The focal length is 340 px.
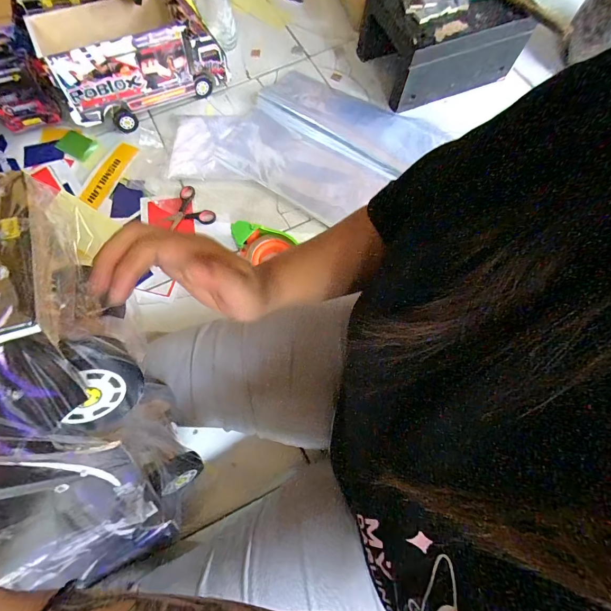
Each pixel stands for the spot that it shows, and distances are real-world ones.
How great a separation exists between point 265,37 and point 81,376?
0.92 meters

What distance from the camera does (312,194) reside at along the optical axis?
0.68 meters

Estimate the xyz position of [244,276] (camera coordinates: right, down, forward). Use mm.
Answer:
(-42, -20, 224)

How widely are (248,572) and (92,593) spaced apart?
20.8cm

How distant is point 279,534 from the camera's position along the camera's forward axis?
393mm

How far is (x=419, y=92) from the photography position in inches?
28.54

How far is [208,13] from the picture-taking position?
731 mm

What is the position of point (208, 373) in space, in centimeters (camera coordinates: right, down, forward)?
(-12.4, 8.5, 41.9)

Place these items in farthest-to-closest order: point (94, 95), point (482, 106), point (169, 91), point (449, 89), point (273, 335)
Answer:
1. point (482, 106)
2. point (449, 89)
3. point (169, 91)
4. point (94, 95)
5. point (273, 335)

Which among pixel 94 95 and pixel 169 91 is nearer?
pixel 94 95

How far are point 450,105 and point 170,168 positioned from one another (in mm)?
653

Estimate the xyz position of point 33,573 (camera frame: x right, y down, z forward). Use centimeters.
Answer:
(-28.4, 27.8, 33.6)

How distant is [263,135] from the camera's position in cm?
69.3

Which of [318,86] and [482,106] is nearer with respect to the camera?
[318,86]

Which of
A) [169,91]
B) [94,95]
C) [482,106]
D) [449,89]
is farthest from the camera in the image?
[482,106]

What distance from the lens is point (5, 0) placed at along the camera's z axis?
2.111 feet

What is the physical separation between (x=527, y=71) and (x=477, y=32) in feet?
0.76

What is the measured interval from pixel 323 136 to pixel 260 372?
538 millimetres

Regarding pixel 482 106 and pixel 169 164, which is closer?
pixel 169 164

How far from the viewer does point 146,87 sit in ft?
2.09

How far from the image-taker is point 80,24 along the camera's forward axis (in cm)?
59.8

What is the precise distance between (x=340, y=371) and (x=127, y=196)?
560mm

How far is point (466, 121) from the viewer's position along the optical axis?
34.07 inches
